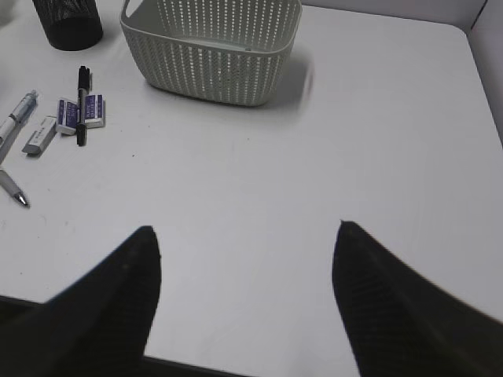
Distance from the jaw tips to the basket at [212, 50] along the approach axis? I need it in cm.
33.8
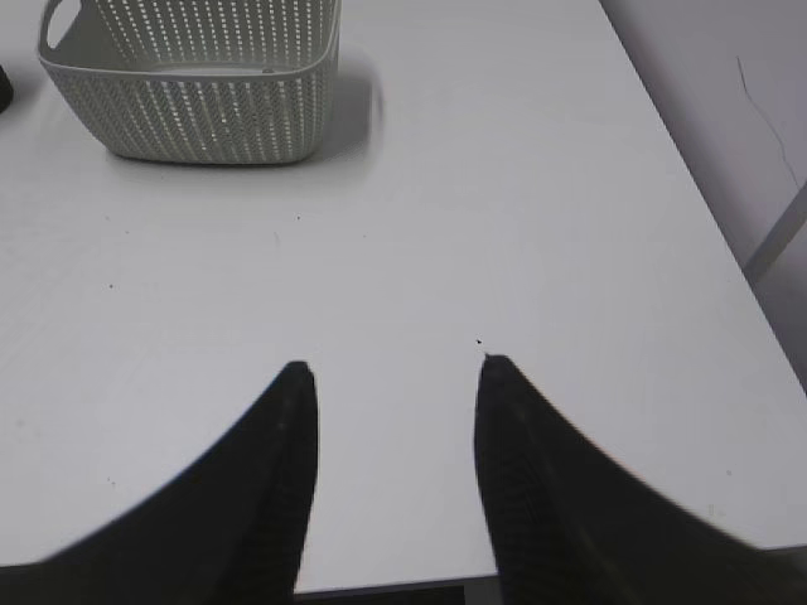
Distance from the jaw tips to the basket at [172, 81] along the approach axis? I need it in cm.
32.5
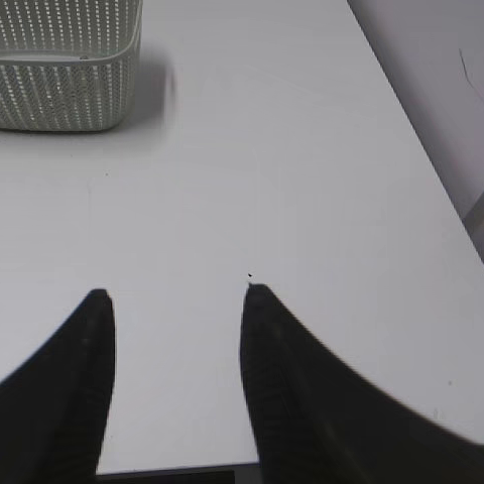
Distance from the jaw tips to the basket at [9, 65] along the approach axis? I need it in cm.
33.3
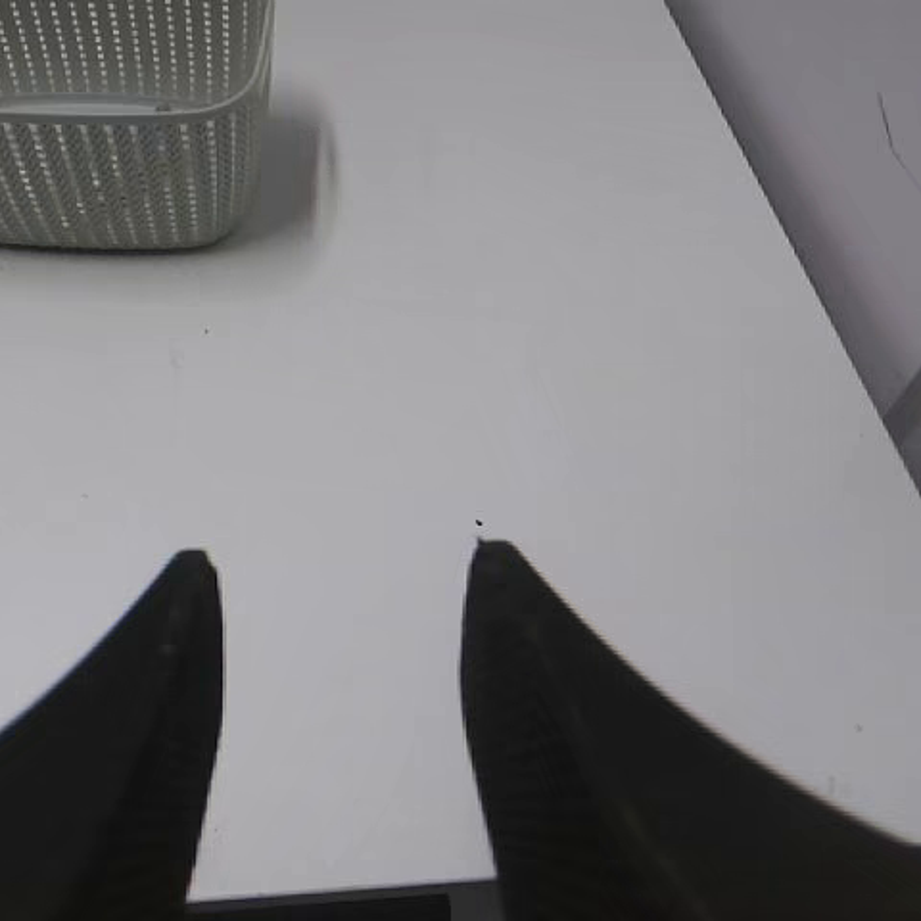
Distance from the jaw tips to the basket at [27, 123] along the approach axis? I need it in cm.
33.3
